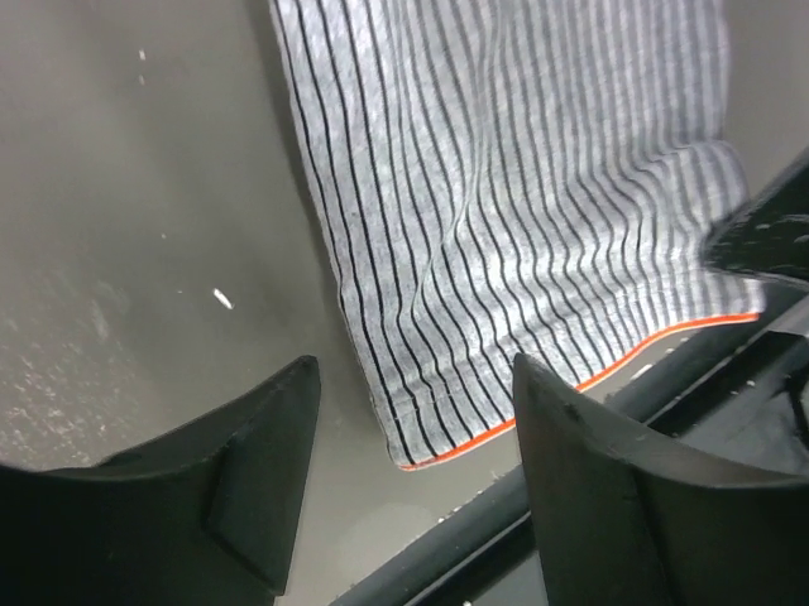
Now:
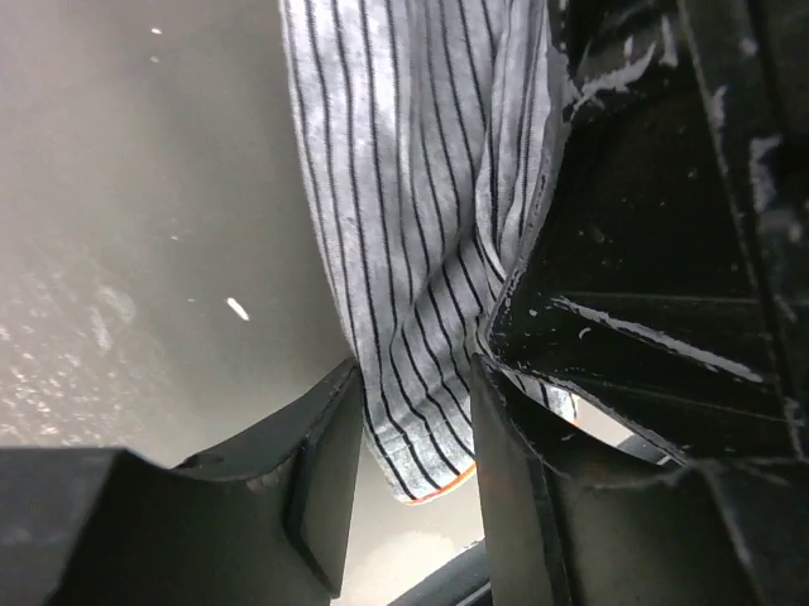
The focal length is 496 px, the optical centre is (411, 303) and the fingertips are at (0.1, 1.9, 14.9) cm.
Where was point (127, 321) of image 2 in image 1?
[123, 312]
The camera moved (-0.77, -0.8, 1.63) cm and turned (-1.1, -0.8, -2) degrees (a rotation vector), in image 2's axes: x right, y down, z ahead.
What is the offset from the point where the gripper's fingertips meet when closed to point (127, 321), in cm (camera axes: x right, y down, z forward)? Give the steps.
In image 1: (123, 312)
Lens distortion: small
Without the rotation = (123, 312) rotated by (1.1, 0.8, 2) degrees = (132, 293)
Parallax in y = 293 - 321 = -28 px
Pixels from centre = 293 - 303 = -10 px
Depth = (focal length × move down - pixels from centre × move ahead) / parallax = (496 × (-0.8) - (-10) × 1.63) / (-28) = (-396.8 - (-16.3)) / (-28) = -380.5 / (-28) = 13.6 cm
Right of the camera = (x - centre x) × depth / focal length = (127 - 411) × 13.6 / 496 = -7.8 cm
Down from the camera = (y - centre y) × depth / focal length = (321 - 303) × 13.6 / 496 = 0.5 cm
Offset = (right, down, depth) - fingertips = (-7.8, 0.5, 13.6) - (0.1, 1.9, 14.9) = (-7.9, -1.4, -1.3) cm
Between the fingers? no
